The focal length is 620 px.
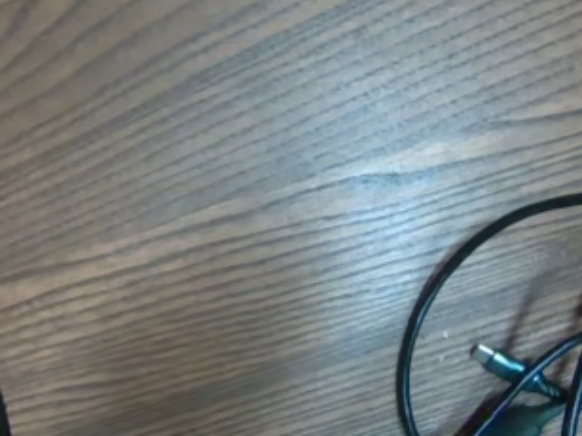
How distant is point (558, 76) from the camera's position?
278 millimetres

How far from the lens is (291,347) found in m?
0.272

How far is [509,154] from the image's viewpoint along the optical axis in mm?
276

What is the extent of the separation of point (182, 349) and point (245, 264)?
0.150 ft

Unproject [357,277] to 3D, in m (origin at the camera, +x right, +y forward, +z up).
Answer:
(0.030, 0.273, -0.026)

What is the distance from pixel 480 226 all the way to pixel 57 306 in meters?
0.191

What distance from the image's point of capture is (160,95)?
0.282m

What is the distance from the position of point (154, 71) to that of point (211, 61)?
1.04 inches

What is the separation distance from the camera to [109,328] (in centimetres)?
27.4

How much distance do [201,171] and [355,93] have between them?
7.8 cm

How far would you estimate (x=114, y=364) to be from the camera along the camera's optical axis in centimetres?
27.3

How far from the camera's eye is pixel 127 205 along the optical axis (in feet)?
0.914

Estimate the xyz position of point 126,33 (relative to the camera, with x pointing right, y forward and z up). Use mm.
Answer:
(-76, 285, 85)

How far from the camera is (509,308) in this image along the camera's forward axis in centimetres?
27.0

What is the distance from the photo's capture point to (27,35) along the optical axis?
0.287 m

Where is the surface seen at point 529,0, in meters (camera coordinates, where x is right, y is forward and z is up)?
(0.112, 0.281, 0.102)

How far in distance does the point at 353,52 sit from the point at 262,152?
63mm

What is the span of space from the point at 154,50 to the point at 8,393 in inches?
6.48
